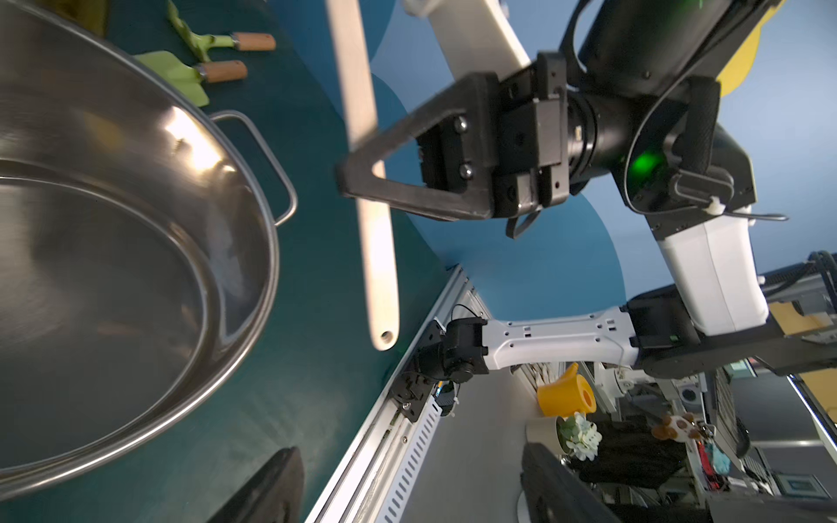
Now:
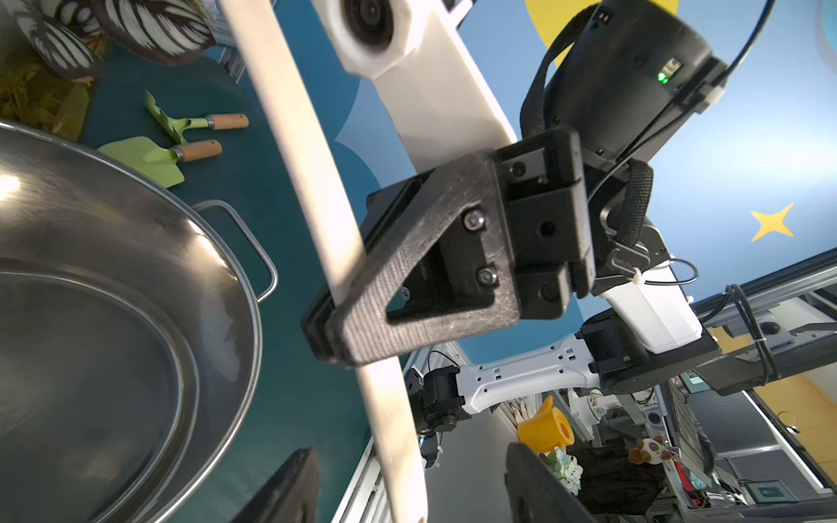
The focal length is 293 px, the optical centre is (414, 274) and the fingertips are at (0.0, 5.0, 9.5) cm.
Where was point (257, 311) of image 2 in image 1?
[275, 233]
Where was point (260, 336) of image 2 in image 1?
[276, 259]
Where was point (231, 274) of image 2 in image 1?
[244, 184]
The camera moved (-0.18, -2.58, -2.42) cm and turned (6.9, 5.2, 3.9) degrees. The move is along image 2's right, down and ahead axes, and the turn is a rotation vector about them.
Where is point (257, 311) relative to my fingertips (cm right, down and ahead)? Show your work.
Same point in image 1: (275, 233)
Lens distortion: small, but non-square pixels can throw off triangulation
Depth by eye ≈ 25.0 cm
Right of the camera ≈ -13.4 cm
Down from the camera ≈ 3.0 cm
From the fingertips = (right, down, depth) - fingertips = (-13.4, 3.0, 25.0) - (0.0, 5.0, 9.5) = (-13.4, -2.0, 15.5) cm
Between the fingers? no
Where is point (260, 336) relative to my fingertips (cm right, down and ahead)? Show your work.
Same point in image 1: (276, 259)
Lens distortion: small, but non-square pixels can throw off triangulation
Depth by eye ≈ 24.4 cm
Right of the camera ≈ -12.9 cm
Down from the camera ≈ 4.9 cm
From the fingertips = (right, down, depth) - fingertips = (-12.9, 4.9, 24.4) - (0.0, 5.0, 9.5) = (-12.9, -0.1, 14.9) cm
Between the fingers? no
